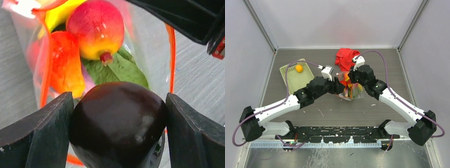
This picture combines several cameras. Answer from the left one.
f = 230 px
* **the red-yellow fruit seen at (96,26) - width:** 0.07 m.
